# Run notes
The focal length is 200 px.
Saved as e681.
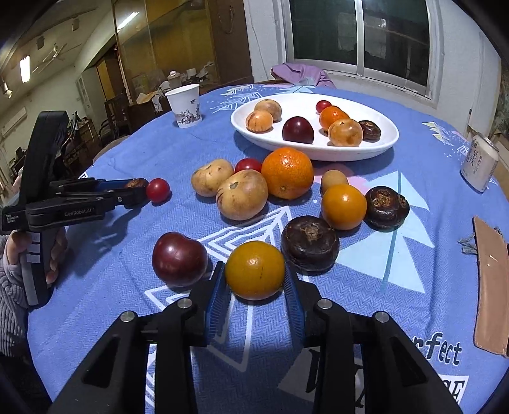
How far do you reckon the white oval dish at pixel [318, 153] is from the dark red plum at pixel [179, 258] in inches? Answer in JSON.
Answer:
{"result_in": 6}
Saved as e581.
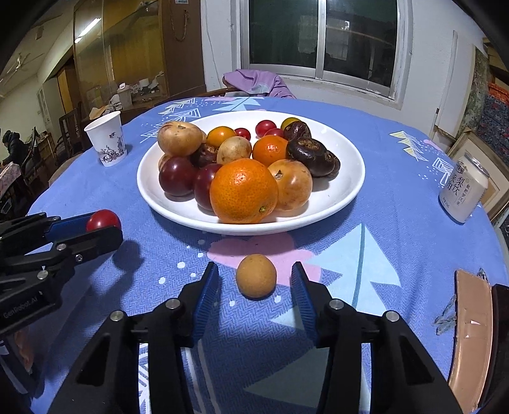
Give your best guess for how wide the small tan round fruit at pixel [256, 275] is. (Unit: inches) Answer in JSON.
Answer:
{"result_in": 1}
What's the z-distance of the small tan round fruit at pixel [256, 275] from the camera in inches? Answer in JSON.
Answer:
{"result_in": 5}
